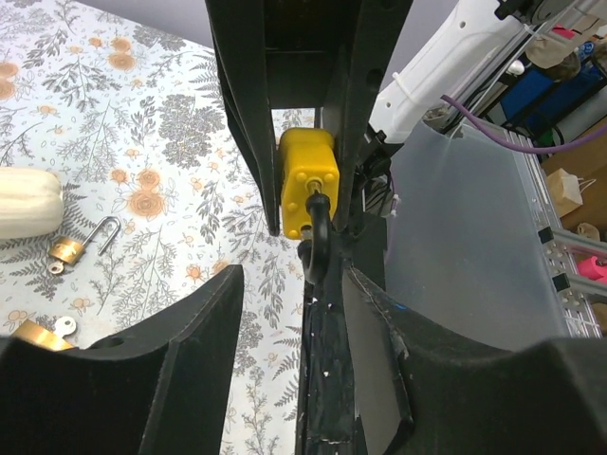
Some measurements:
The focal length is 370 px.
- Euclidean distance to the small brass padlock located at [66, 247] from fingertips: 38.7 cm.
